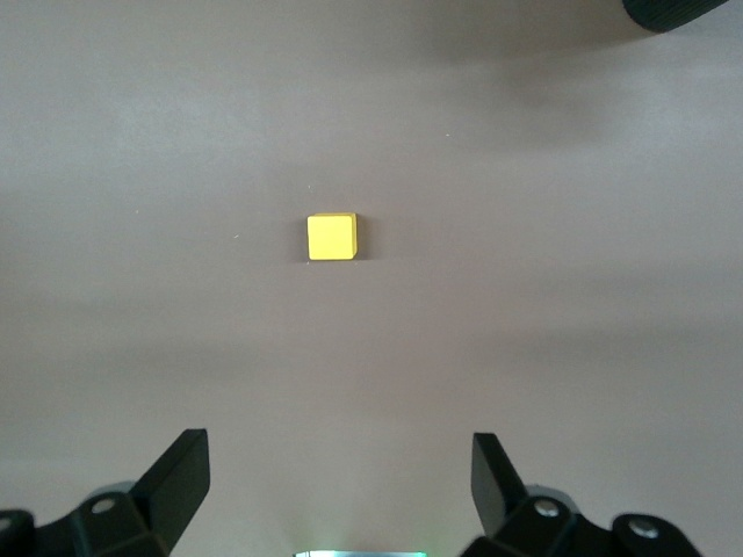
Question: Width of the block please.
Answer: Roughly 56 millimetres.

Question: Compute the depth of the block in camera coordinates.
Answer: Roughly 505 millimetres.

